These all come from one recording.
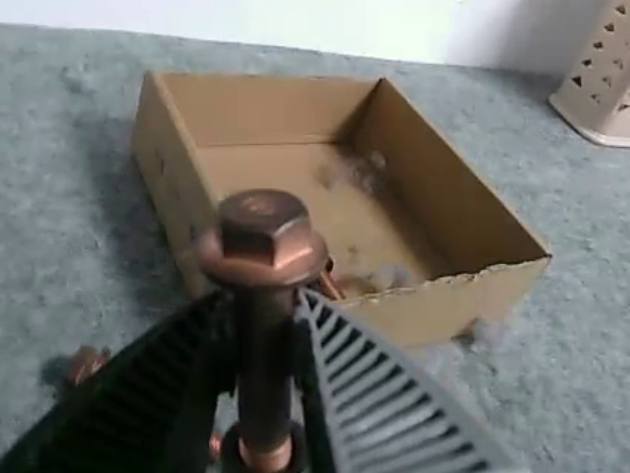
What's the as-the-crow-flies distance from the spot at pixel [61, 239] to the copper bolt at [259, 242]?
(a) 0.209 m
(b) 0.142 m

(a)

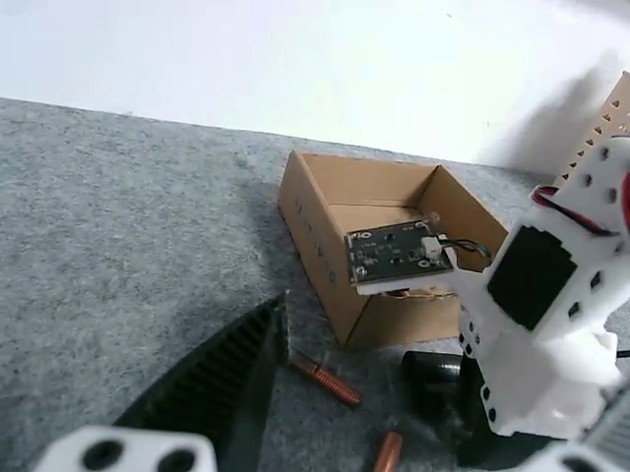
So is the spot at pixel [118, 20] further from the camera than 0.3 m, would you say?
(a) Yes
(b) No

(a)

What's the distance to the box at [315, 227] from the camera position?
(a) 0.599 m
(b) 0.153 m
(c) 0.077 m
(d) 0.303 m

(d)

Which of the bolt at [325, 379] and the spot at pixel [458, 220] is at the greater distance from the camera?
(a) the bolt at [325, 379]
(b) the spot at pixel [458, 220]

(b)

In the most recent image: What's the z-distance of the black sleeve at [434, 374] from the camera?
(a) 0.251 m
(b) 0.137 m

(a)

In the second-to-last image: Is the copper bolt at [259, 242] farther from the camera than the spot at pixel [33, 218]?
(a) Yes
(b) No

(b)

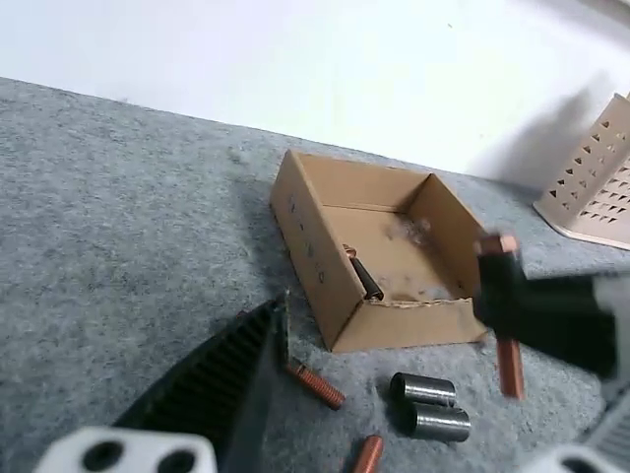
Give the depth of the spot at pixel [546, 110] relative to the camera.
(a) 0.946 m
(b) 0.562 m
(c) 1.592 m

(b)

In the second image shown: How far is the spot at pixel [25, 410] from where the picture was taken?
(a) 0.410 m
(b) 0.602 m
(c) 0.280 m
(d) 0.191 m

(d)

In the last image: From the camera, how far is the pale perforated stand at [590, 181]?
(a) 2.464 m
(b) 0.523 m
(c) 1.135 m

(b)

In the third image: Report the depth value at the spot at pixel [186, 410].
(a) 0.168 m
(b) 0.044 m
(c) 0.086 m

(c)

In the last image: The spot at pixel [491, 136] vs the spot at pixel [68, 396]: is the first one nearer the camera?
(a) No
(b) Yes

(a)

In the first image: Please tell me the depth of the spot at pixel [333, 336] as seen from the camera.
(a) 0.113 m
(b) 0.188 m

(a)

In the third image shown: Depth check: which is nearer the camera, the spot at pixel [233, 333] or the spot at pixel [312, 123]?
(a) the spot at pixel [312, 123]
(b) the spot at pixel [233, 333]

(b)

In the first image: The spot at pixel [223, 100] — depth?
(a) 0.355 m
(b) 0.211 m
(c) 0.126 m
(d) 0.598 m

(a)

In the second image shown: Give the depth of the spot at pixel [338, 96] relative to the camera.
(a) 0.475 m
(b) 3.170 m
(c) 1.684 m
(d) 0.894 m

(a)

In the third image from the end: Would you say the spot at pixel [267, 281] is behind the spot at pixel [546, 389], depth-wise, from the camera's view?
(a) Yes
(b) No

(b)

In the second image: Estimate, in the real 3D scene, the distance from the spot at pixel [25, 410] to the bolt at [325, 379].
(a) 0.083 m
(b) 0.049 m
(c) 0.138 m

(c)

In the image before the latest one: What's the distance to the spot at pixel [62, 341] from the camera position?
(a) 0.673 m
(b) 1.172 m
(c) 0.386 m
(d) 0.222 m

(d)

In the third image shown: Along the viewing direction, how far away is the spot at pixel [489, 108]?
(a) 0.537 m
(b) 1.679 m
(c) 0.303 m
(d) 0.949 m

(a)

